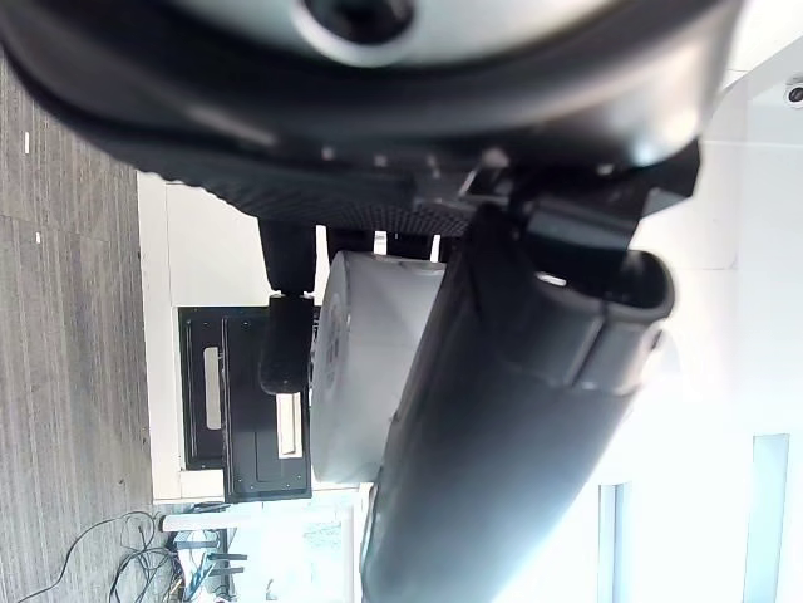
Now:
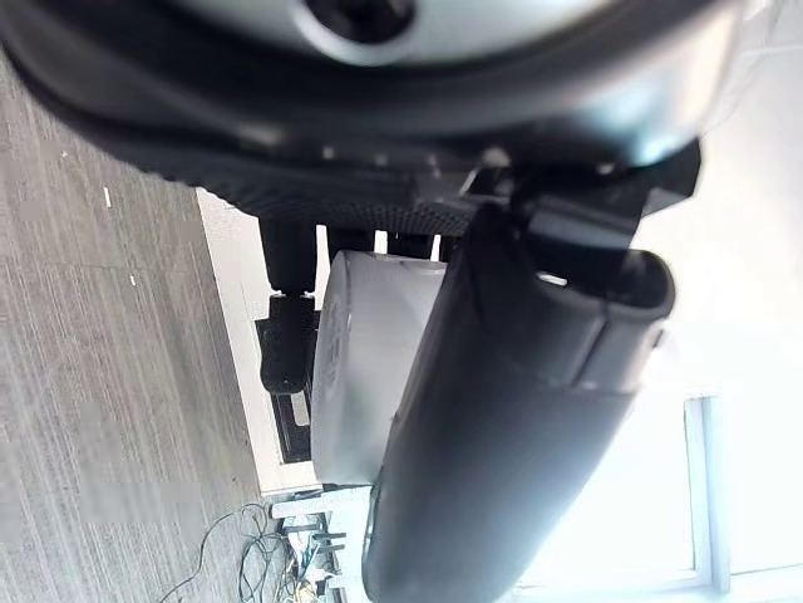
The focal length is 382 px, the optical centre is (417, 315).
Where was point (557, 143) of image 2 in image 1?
on the gripper
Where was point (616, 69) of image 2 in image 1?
on the gripper
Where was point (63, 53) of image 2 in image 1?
on the gripper
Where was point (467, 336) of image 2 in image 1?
on the gripper
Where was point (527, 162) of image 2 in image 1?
on the gripper
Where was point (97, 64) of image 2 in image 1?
on the gripper
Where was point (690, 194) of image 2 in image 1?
on the gripper
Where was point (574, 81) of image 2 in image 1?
on the gripper
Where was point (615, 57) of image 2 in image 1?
on the gripper
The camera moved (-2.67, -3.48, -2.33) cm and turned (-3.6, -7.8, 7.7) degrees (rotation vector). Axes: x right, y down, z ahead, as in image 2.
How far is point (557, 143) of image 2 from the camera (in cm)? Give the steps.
In image 1: it moves with the camera, so can't triangulate
Depth by eye ≈ 4.8 cm
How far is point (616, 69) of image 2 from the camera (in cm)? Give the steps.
In image 1: it moves with the camera, so can't triangulate
Depth by eye ≈ 4.1 cm
